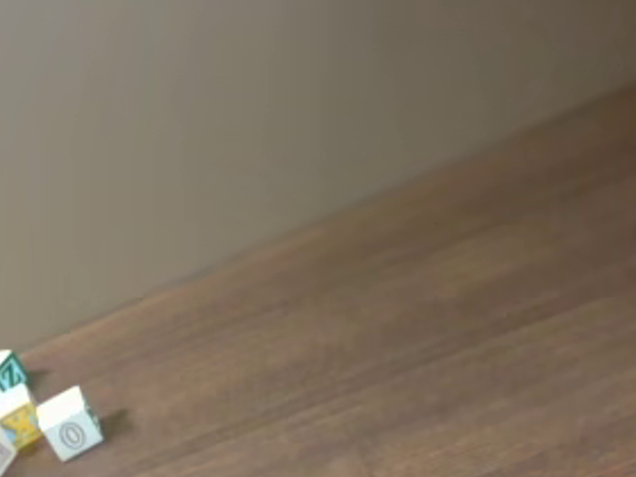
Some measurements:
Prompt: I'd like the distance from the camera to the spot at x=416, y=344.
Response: Roughly 43.6 cm

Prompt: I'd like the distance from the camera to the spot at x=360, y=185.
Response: Roughly 64.0 cm

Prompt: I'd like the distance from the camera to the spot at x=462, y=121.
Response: Roughly 64.3 cm

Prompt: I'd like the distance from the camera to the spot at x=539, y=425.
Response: Roughly 35.0 cm

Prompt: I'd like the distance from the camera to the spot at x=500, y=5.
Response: Roughly 61.6 cm

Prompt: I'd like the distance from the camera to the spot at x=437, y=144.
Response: Roughly 64.4 cm

